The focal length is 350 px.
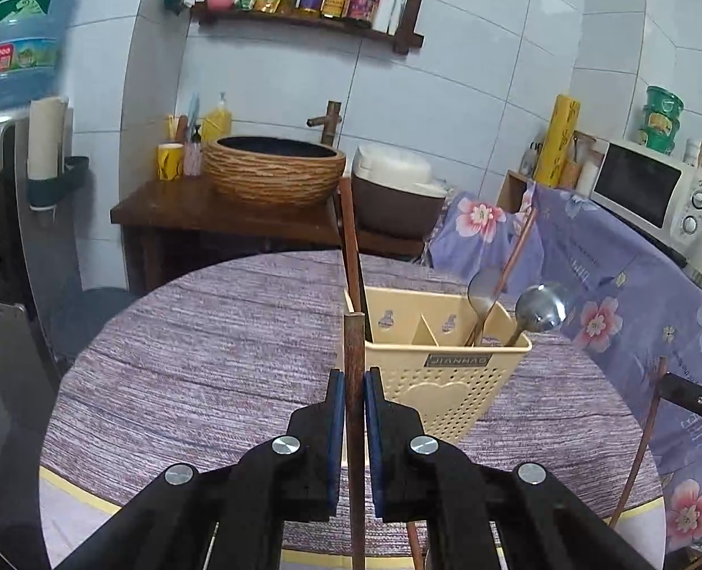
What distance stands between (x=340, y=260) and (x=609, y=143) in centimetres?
98.9

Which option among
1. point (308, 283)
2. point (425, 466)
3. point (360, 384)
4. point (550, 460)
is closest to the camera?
point (425, 466)

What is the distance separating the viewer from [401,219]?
79.7 centimetres

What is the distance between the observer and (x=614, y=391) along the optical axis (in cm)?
44.2

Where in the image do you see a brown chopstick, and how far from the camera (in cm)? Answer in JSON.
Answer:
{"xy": [354, 352], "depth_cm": 11.3}

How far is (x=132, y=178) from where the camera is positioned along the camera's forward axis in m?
0.782

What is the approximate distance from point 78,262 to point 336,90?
3.232 ft

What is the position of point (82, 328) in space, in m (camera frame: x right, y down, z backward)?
(-0.665, 0.105, -0.664)

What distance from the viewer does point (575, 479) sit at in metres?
0.293

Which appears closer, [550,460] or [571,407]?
[550,460]

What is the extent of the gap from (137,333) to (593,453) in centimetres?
59.4

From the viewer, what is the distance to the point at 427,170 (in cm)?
76.6

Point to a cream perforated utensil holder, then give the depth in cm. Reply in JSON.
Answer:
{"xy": [445, 369], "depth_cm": 23.3}

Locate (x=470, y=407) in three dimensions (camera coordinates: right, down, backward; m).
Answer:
(0.102, 0.104, -0.271)

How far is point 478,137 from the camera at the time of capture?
1.187 meters

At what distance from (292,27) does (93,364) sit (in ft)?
3.661

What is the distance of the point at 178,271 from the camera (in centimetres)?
92.1

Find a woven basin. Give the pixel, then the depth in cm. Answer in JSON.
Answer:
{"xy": [275, 171], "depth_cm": 74.3}

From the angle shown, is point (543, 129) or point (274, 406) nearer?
point (274, 406)

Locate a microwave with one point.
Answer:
(649, 188)

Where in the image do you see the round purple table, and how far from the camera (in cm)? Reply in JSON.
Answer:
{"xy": [219, 352], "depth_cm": 38.1}

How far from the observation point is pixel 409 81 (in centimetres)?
105.4
